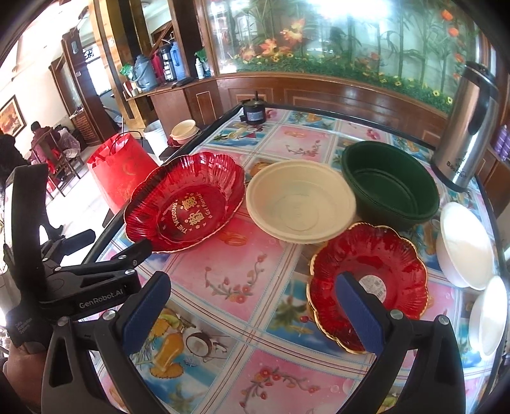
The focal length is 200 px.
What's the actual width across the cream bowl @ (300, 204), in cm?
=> 13.9
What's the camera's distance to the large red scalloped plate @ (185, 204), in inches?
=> 12.5
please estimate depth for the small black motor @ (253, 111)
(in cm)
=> 44.2
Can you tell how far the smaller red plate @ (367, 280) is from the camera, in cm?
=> 20.1
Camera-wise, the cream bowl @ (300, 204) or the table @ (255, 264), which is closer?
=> table
